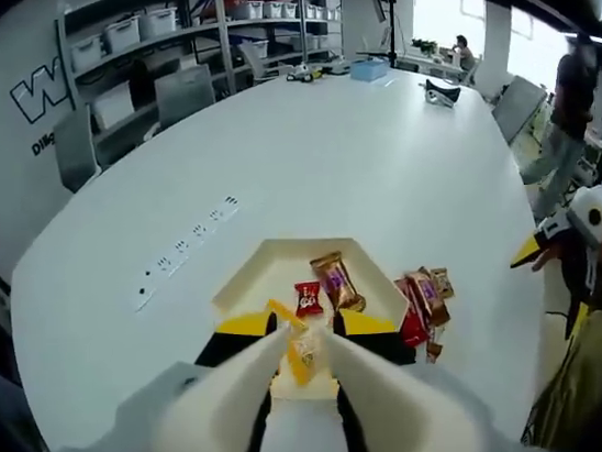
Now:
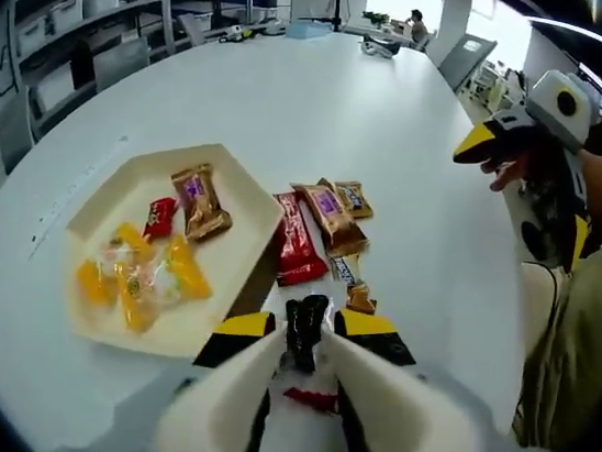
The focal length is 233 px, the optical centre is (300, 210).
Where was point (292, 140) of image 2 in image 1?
[395, 226]
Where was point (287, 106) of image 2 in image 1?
[382, 183]
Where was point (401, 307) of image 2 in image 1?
[464, 357]
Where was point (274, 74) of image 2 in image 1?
[359, 137]
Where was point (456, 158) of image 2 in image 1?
[512, 266]
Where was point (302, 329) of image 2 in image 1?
hidden
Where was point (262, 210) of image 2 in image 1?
[391, 299]
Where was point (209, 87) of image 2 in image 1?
[302, 148]
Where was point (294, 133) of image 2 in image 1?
[395, 218]
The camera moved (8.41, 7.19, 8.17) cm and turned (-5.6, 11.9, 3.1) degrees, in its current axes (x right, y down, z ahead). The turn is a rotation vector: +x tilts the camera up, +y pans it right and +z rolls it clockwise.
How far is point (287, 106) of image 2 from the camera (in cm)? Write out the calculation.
Match in image 1: (382, 183)
Lens distortion: too large to triangulate
Depth ≈ 35.0 cm
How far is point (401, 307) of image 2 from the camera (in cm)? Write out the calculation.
Match in image 1: (464, 357)
Lens distortion: too large to triangulate
Depth ≈ 15.2 cm
